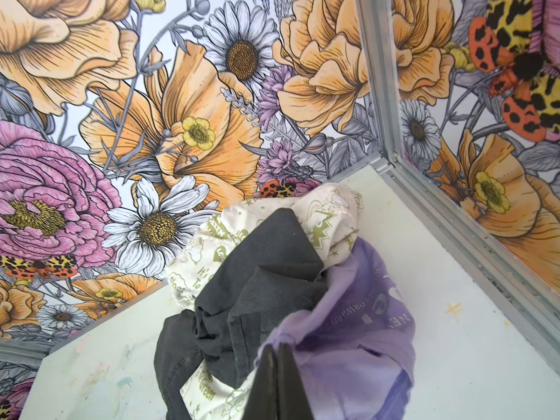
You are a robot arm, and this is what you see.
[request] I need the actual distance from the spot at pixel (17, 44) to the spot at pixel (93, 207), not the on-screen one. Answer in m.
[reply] Around 0.268m
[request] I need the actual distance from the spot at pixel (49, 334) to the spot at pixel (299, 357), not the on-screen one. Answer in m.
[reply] Around 0.984m
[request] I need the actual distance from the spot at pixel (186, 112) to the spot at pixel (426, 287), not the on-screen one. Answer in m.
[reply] Around 0.480m
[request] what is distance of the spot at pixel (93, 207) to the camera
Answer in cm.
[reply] Around 49.1cm
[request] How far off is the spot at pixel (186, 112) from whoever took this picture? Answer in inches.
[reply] Around 16.8in
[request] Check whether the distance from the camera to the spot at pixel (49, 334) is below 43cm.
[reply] No
